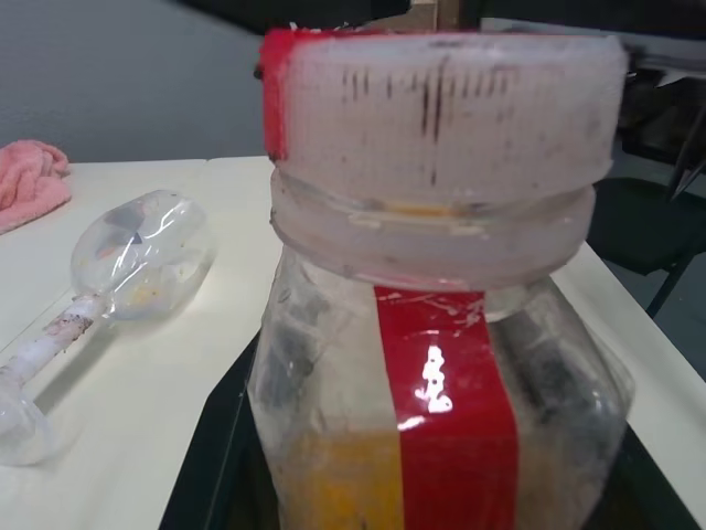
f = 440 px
From the viewpoint of this photo, pixel (626,493) is 6 cm away.
In the depth comparison of pixel (675,352) and pixel (196,276), the closer one is pixel (675,352).
Straight-line distance, pixel (675,352) to pixel (626,493): 25 cm.
The distance of pixel (109,314) from pixel (196,276) is about 7 cm.
The distance between the lens and pixel (160,367) is 26 cm.
The camera's distance to pixel (677,366) is greater than its distance to pixel (32,499) by 5 cm.
